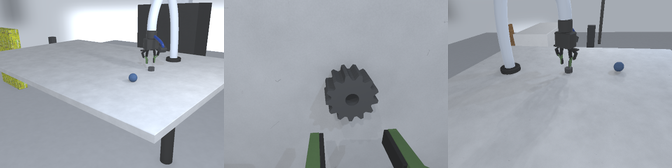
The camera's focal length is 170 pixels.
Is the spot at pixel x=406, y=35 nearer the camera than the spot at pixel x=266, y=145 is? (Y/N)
Y
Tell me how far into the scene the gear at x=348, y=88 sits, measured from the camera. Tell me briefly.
Looks like 10.5 centimetres.
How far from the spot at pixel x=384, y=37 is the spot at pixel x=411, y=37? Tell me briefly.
Somewhere around 1.8 centimetres.
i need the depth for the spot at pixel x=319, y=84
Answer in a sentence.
Its depth is about 12.4 centimetres.
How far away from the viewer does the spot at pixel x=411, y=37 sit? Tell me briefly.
Approximately 11.6 centimetres.
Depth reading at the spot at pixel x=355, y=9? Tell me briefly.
Approximately 10.5 centimetres.
